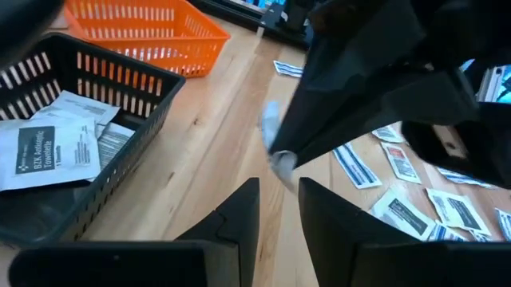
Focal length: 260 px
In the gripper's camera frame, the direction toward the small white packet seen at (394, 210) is down.
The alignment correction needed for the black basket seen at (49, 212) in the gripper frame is 5.5 inches to the left and 1.5 inches down.
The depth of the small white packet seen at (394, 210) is 9.9 inches.
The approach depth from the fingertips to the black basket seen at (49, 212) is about 1.5 inches.
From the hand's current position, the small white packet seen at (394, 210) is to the right.
